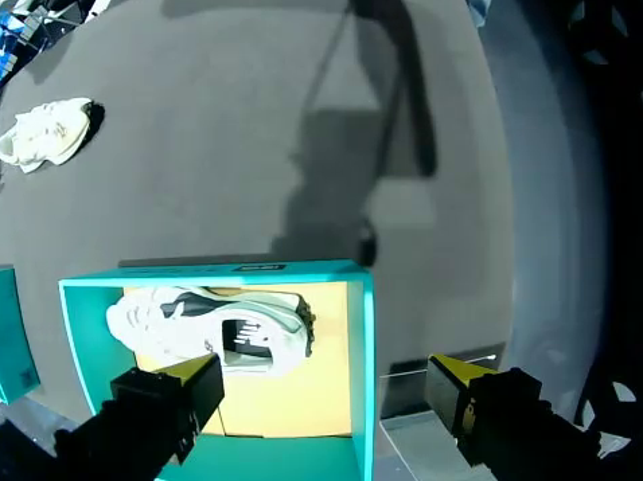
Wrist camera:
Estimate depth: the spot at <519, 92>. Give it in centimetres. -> approx. 38 cm
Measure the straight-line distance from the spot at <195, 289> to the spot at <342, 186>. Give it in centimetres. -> approx. 23 cm
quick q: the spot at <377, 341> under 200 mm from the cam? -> no
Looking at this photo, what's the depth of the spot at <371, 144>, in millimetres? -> approx. 381 mm
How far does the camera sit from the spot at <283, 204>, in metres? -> approx. 0.38 m
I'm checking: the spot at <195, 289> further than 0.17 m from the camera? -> yes
